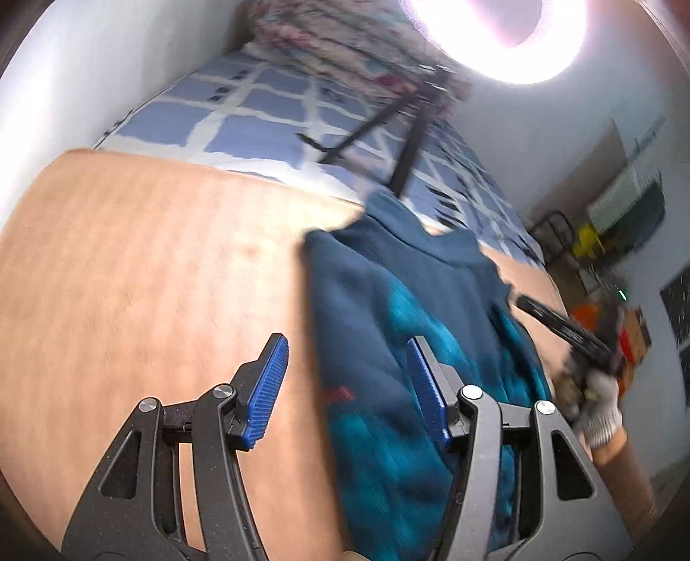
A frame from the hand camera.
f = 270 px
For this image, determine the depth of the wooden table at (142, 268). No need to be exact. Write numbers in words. fourteen centimetres
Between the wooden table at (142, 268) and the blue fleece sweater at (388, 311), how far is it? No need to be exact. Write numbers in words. seventeen centimetres
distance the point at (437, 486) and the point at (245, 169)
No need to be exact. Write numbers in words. thirty-two centimetres
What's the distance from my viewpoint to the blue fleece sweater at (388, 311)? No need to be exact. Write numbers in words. eighteen centimetres
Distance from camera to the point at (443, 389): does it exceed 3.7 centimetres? yes
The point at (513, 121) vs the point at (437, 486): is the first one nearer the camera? no
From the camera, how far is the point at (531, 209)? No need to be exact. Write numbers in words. one hundred eighty-four centimetres
